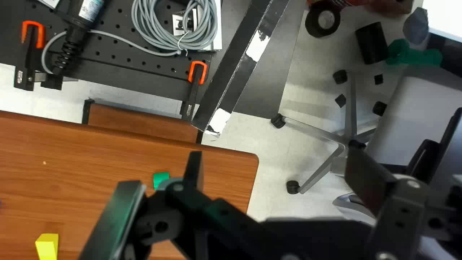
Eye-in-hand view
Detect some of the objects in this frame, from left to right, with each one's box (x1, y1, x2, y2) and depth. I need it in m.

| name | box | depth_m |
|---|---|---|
| black perforated board | [0, 0, 306, 118] | 0.522 |
| orange and black clamp | [14, 21, 45, 91] | 0.411 |
| black perforated board | [25, 0, 211, 80] | 0.436 |
| yellow block | [35, 233, 58, 260] | 0.491 |
| black cylinder | [52, 0, 109, 75] | 0.406 |
| coiled gray cable | [131, 0, 217, 51] | 0.440 |
| green plastic object | [153, 172, 170, 190] | 0.509 |
| orange and black clamp | [180, 61, 207, 122] | 0.468 |
| gray office chair | [271, 70, 375, 194] | 1.335 |
| black tape roll | [305, 0, 340, 38] | 1.245 |
| black cylinder | [356, 22, 388, 65] | 1.297 |
| green plastic object | [385, 39, 443, 67] | 1.321 |

